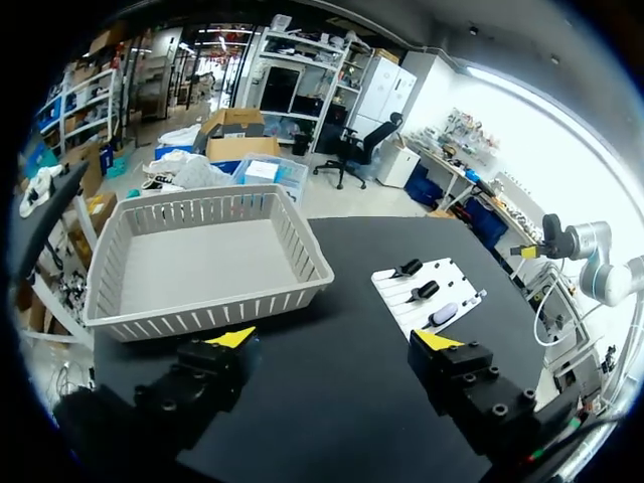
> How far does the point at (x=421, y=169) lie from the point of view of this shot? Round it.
124 inches
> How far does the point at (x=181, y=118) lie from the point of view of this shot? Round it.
96 inches
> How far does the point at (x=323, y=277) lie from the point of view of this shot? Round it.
11 inches
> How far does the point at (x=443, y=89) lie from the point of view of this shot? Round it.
103 inches
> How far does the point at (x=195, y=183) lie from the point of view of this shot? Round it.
23 inches
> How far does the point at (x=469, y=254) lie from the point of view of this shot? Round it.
25 inches
